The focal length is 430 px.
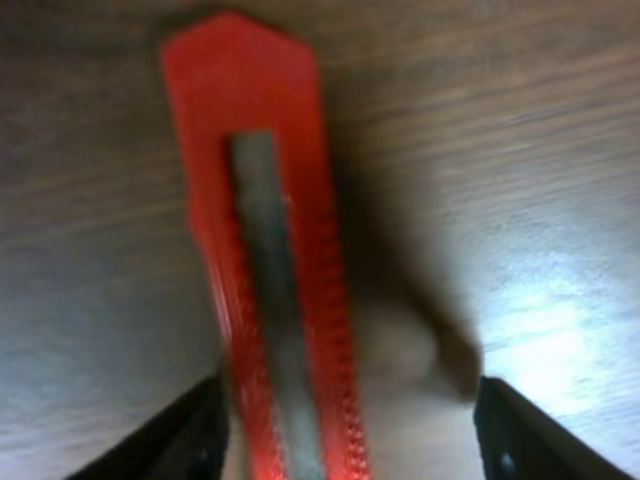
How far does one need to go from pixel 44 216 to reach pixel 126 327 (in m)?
0.027

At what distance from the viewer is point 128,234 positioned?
8.9 centimetres

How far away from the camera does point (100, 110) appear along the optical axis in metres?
0.082

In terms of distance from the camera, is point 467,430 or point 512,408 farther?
point 467,430

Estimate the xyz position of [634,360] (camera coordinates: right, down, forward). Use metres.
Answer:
(0.073, 0.028, 0.094)

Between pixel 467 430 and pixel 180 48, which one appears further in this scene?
pixel 467 430

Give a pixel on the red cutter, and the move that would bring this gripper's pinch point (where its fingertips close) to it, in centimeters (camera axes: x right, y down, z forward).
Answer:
(270,267), offset (-1.7, -2.9, -0.8)

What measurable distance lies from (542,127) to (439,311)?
0.042 meters

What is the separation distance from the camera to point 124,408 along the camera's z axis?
0.331 ft

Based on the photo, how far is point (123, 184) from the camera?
8.6 cm

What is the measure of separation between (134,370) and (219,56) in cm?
6.8

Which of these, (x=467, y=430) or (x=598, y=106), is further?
(x=467, y=430)

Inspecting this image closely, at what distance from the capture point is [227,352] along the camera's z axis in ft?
0.293

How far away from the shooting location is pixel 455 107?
8.0cm

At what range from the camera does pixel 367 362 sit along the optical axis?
96 mm

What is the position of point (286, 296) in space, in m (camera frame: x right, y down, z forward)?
(-0.007, 0.012, 0.089)

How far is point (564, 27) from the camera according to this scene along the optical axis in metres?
0.075

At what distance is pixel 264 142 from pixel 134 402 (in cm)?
6.6
